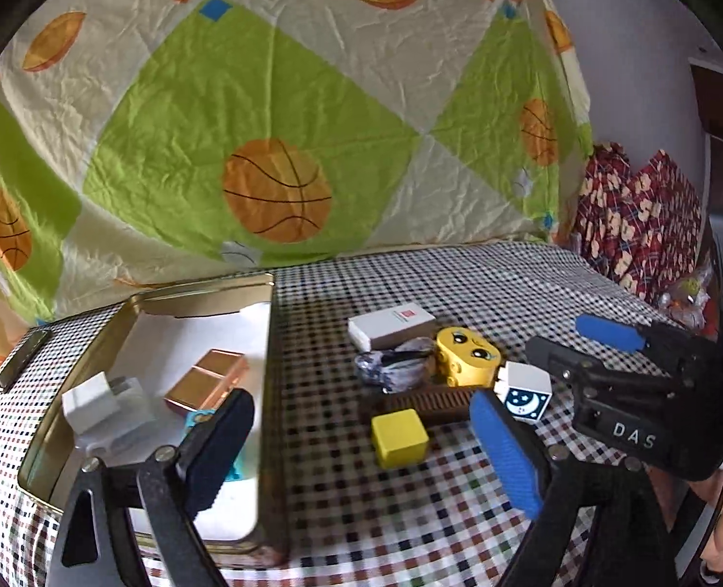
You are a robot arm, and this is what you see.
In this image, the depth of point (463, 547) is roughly 0.11 m.
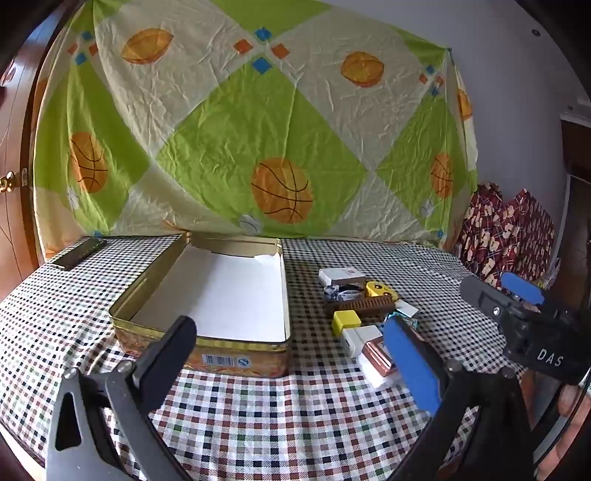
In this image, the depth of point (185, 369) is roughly 0.19 m.
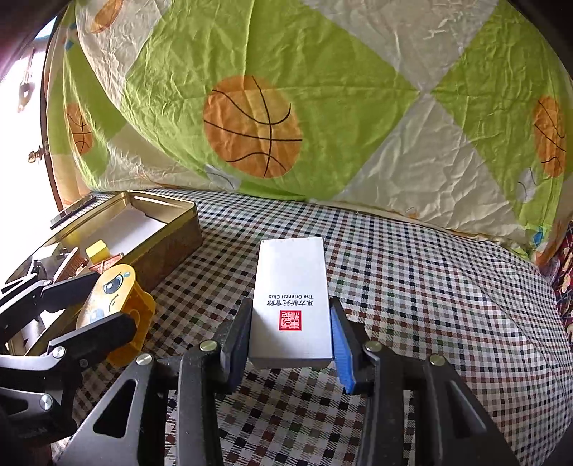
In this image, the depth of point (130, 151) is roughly 0.35 m.
